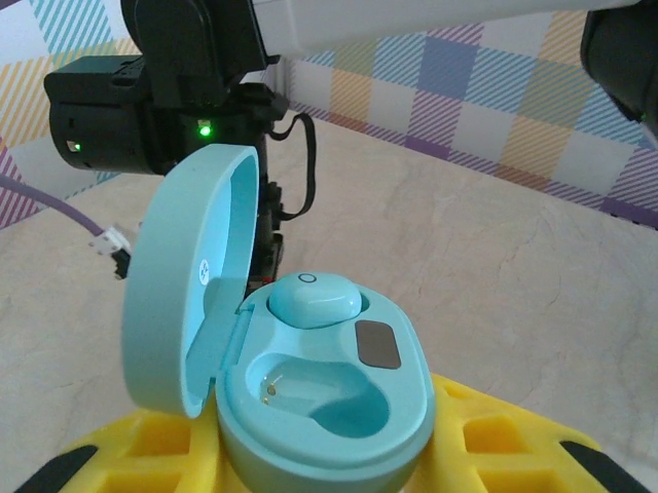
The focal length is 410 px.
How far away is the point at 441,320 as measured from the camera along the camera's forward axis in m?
0.41

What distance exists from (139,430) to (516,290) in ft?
1.51

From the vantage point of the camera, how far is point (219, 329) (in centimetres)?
8.6

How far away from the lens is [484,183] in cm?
62.8

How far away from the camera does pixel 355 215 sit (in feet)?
1.79

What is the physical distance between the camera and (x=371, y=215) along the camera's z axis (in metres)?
0.55

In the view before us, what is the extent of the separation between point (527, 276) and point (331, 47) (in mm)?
382

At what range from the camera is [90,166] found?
0.850ft

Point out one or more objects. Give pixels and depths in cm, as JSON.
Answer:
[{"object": "light-blue charging case", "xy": [338, 421], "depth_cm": 7.1}]

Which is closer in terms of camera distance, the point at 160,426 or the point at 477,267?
the point at 160,426

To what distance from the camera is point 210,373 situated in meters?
0.07

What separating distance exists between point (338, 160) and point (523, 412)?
2.014ft

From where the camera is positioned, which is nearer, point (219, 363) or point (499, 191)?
point (219, 363)

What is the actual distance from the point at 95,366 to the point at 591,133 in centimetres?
71.9

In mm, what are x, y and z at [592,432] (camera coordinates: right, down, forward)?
(223, 154, 331)

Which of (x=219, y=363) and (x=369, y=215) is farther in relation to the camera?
(x=369, y=215)

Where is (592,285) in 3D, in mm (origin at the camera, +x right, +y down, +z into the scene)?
(314, 43, 466)

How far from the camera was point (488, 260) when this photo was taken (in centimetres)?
49.0
